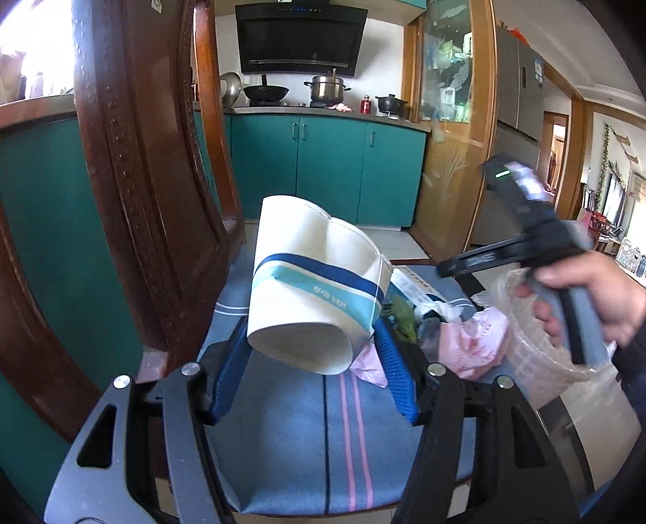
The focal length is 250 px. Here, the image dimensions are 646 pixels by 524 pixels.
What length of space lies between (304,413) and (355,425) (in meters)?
0.053

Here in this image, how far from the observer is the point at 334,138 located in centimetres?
139.7

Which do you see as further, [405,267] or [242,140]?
[242,140]

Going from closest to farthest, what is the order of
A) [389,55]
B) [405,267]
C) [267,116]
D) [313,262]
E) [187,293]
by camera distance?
[313,262] → [187,293] → [405,267] → [267,116] → [389,55]

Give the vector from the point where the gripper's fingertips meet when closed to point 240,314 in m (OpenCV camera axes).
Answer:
(-0.104, 0.045, 0.214)

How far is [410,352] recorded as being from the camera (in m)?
0.086

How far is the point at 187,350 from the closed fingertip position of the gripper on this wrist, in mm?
132

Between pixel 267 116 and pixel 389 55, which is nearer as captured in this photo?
pixel 267 116

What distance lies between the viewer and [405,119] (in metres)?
1.656

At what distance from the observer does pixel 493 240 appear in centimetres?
160.3

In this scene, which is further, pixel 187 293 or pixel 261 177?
pixel 261 177

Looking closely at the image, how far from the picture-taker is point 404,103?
61.90 inches

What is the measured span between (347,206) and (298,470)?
1.591 metres

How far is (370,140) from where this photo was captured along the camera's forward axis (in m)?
1.407

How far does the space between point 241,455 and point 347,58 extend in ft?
7.033

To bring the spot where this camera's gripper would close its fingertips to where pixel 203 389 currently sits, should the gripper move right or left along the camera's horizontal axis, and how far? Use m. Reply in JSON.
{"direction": "left", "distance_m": 0.035}

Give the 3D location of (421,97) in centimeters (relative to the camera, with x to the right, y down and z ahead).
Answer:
(82.3, -122.6, 145.2)

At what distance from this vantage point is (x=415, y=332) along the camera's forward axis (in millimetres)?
239

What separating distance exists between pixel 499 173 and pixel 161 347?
0.320 m

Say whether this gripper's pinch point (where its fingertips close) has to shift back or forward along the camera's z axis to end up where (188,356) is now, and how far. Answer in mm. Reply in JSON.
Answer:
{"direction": "forward", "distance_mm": 57}

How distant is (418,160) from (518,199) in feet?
5.124

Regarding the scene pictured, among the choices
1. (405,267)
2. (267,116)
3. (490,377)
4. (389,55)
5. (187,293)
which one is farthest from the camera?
(389,55)

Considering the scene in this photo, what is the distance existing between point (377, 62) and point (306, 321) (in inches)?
88.21

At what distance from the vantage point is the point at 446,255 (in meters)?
1.274

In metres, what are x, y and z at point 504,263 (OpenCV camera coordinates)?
(0.162, 0.003, 0.163)

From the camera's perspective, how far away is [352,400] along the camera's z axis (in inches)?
9.14

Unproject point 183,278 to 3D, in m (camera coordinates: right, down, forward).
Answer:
(-0.120, 0.018, 0.208)
